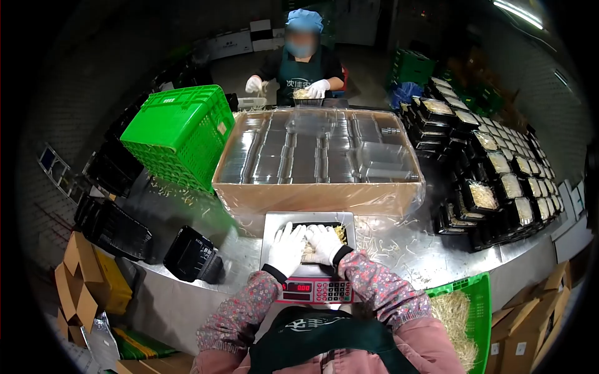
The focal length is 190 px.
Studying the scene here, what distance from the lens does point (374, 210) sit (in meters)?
0.695

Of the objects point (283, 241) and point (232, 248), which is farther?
point (232, 248)

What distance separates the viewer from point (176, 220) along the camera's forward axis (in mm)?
741

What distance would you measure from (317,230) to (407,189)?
0.345m

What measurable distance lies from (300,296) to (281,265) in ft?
0.598

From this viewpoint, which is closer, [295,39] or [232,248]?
[232,248]

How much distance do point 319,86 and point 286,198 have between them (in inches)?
25.67

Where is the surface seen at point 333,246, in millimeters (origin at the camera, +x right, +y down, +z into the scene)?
(64, 150, 450)

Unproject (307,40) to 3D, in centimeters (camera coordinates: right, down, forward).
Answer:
(0.2, -76.1, 80.0)

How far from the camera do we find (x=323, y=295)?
53.1 centimetres

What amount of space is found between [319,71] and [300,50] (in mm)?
208

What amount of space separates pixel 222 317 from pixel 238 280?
0.990ft

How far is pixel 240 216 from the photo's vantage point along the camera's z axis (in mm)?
747

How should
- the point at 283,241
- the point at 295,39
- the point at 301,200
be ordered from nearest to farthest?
the point at 283,241 → the point at 301,200 → the point at 295,39

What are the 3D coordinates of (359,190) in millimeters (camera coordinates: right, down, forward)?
(170, 17, 606)

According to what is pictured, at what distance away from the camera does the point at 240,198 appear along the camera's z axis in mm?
641

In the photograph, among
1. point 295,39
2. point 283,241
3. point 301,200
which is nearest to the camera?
point 283,241

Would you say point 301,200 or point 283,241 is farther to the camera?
point 301,200

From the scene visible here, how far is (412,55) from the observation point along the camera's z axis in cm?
219.2

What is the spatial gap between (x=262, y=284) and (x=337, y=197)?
1.209ft

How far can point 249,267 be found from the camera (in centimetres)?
63.0

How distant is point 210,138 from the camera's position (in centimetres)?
70.8

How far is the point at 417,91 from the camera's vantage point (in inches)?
83.10
